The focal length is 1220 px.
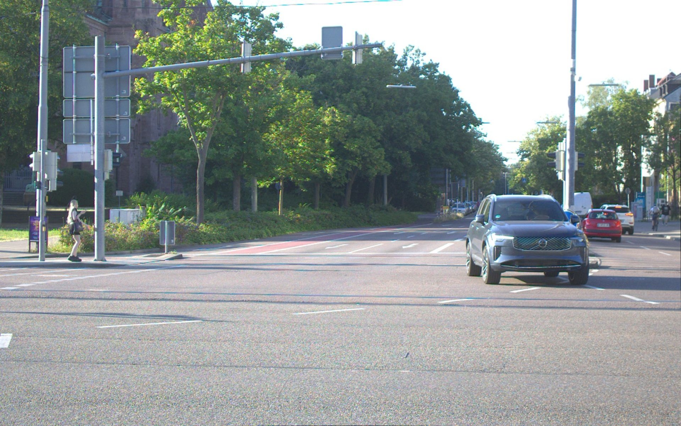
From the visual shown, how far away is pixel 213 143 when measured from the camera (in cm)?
5795

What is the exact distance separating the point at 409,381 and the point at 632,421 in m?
2.20

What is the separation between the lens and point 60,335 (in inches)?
519

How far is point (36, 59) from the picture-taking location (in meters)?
65.6

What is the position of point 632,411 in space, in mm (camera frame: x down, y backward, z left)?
(1440, -8683, -2104)

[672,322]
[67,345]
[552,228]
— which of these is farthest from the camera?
[552,228]

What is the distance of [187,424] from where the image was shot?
321 inches

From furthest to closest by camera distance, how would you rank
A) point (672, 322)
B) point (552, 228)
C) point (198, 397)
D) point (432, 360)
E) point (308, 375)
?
point (552, 228) → point (672, 322) → point (432, 360) → point (308, 375) → point (198, 397)

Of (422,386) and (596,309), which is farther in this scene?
(596,309)

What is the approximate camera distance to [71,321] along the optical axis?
14.9 m

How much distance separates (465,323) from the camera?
1524cm

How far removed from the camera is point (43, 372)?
10435mm

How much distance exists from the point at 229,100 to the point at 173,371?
49.2 meters

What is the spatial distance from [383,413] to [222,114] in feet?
162

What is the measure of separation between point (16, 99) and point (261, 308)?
4951 centimetres

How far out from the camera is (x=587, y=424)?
8.22 metres

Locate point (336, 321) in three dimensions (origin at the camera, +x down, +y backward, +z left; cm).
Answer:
(141, -1537, 2)

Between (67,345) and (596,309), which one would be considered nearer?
(67,345)

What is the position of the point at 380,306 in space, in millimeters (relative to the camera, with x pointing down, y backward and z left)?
(1448, -18034, -633)

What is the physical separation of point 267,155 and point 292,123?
7.64ft

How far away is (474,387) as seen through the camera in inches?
377

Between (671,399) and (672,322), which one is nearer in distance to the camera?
(671,399)

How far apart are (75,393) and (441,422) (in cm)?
282
